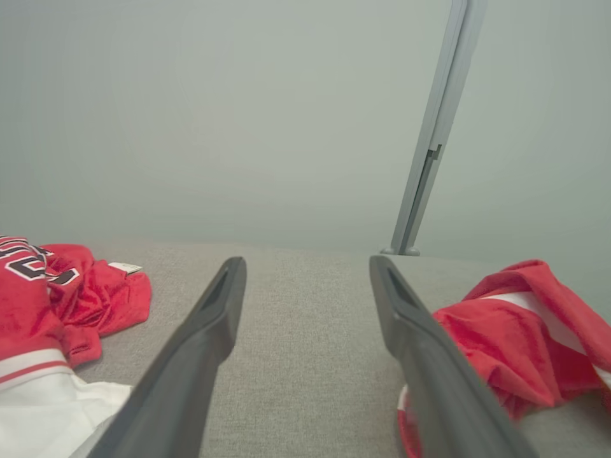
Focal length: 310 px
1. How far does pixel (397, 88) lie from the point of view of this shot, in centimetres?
~63.3 centimetres.
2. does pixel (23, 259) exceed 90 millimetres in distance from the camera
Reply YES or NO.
YES.
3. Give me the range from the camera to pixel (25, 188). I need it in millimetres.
~663 millimetres.
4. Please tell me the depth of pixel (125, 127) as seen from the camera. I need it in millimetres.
~629 millimetres.
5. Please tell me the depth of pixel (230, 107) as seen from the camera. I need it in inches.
~24.7 inches.
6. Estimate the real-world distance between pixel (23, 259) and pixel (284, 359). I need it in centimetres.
~21.3 centimetres.
